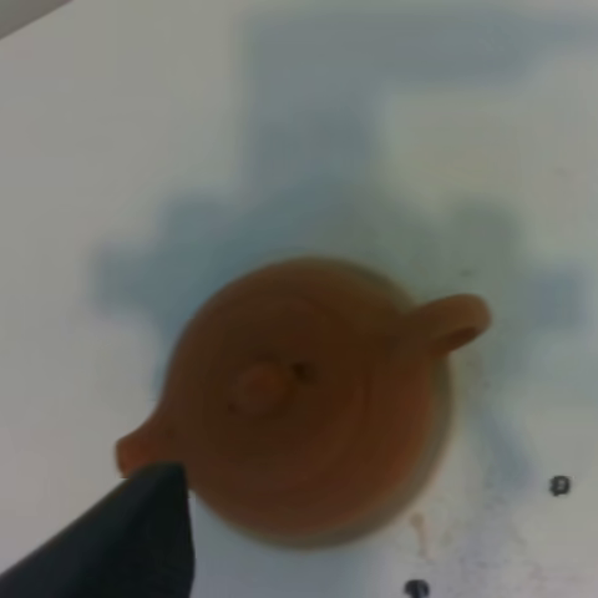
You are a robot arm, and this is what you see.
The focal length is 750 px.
Q: 70 millimeters forward along the gripper axis — would that still leave it short of the brown teapot?
A: yes
Q: Determine the left-right offset of the brown teapot from the fingertips. I need it in mm.
A: 34 millimeters left
